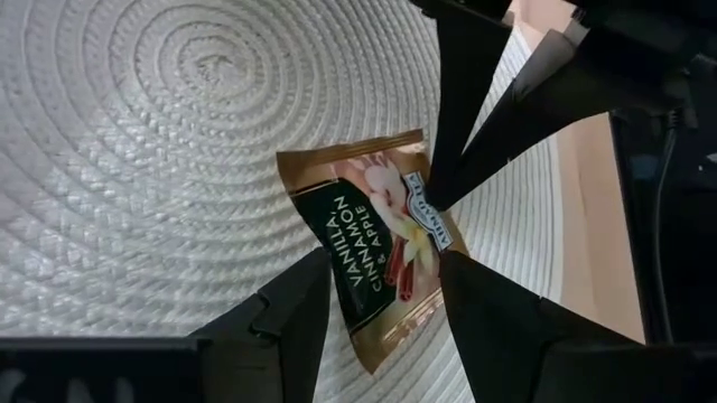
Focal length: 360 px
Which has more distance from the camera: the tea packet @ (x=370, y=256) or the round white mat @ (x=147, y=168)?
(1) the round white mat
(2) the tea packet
(2)
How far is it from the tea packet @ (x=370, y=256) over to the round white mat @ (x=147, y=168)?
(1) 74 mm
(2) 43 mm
(1)
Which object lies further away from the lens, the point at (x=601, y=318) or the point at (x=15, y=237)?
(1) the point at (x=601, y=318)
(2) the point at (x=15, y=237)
(1)
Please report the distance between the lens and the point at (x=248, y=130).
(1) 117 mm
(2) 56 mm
(1)
